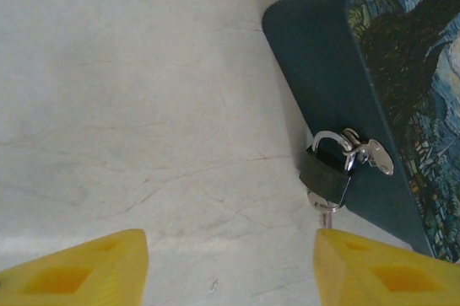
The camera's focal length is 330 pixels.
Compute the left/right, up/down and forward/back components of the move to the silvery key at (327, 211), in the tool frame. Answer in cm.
right 6.7 centimeters, down 8.3 centimeters, forward 10.9 centimeters
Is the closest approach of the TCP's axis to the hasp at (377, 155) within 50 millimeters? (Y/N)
N
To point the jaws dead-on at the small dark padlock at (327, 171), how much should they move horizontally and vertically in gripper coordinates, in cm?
right 5.9 centimeters, down 4.2 centimeters
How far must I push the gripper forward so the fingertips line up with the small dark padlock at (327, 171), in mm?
97 millimeters
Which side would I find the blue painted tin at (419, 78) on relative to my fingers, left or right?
right
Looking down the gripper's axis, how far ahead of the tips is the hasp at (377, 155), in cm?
7.4 centimeters
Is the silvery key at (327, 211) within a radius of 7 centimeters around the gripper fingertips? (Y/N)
N
